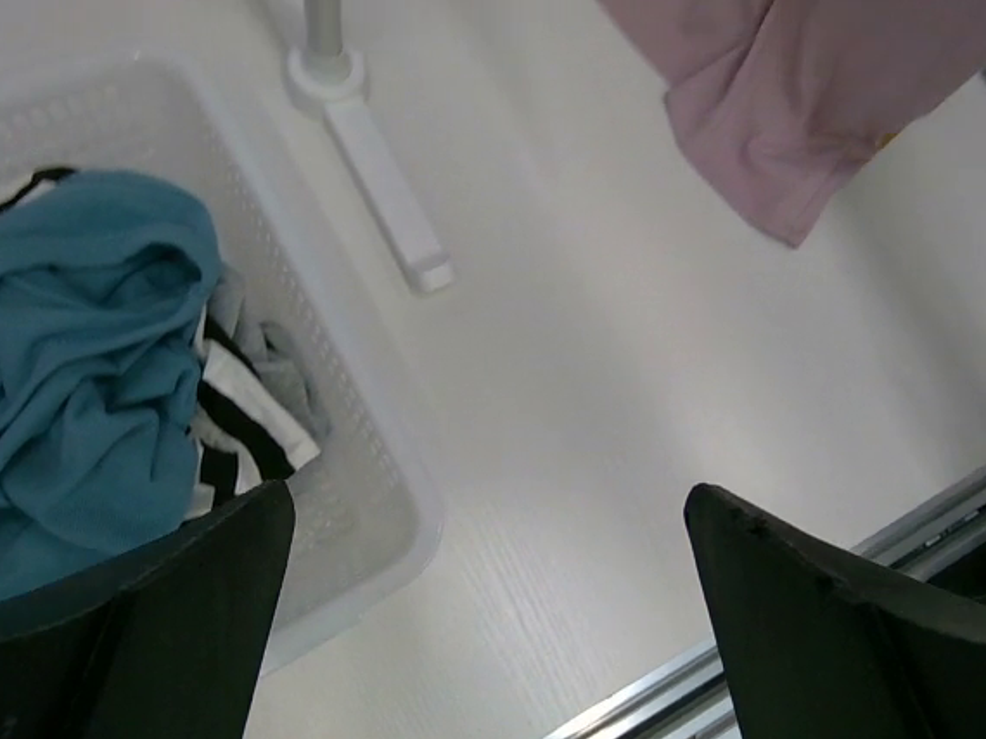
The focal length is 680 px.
Query: Quick one: lateral offset from the jaws to the laundry basket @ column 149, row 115?
(A) 217 mm to the right
(B) 217 mm to the left
Result: B
Query: Report the distance the laundry basket lies ahead of the fingertips along the gripper's heading.
(A) 185 mm
(B) 322 mm
Result: B
